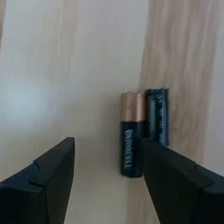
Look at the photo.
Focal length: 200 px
- Left/right offset of the darker battery at pixel (157, 117) with respect to the end effector? Give it in metres. Answer in JSON. Use signs: + is right.
- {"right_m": 0.028}
- pointing at the copper-topped battery at pixel (131, 142): required horizontal and vertical move
Give it in metres. Answer in JSON. Use signs: + is right and down.
- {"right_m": 0.013, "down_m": -0.002}
- How far in front of the tool tip does the darker battery at pixel (157, 117) sit along the approach axis, ignoring sideways offset? Give it in metres. Answer in JSON.
- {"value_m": 0.008}
